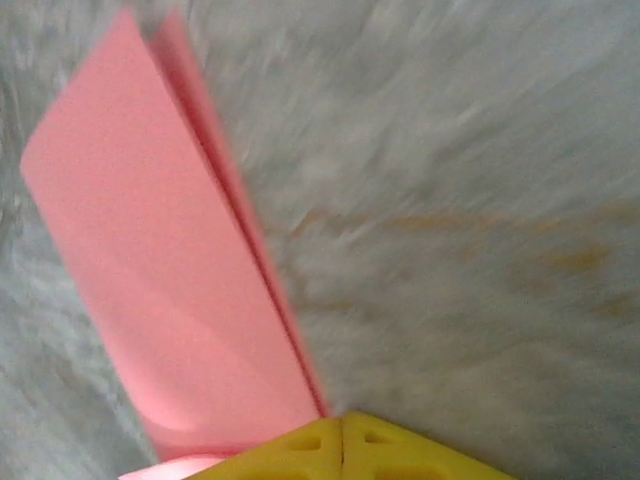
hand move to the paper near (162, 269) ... 4.6 cm to the left, then 1.6 cm up, then 4.3 cm forward
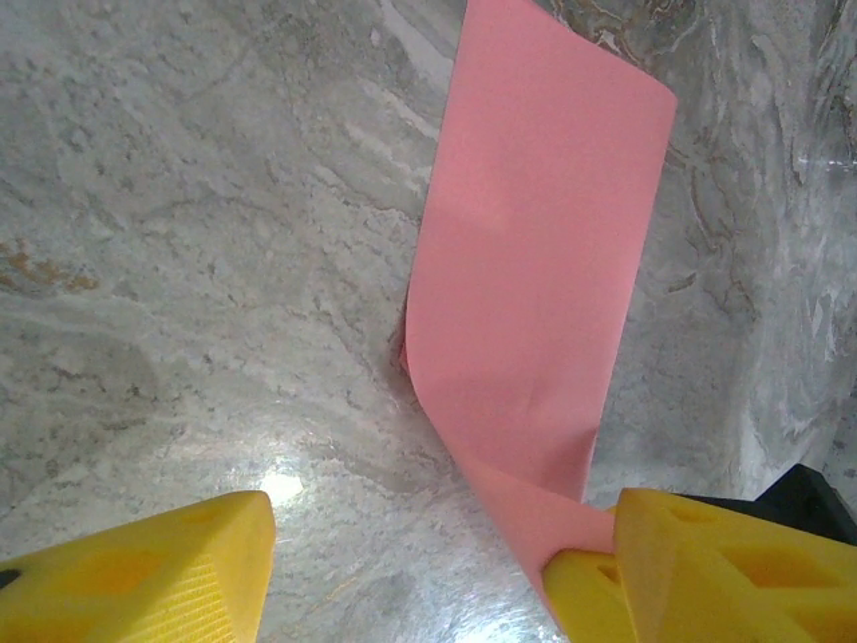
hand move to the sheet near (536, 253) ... 2.9 cm to the right, then 2.1 cm up, then 8.6 cm forward
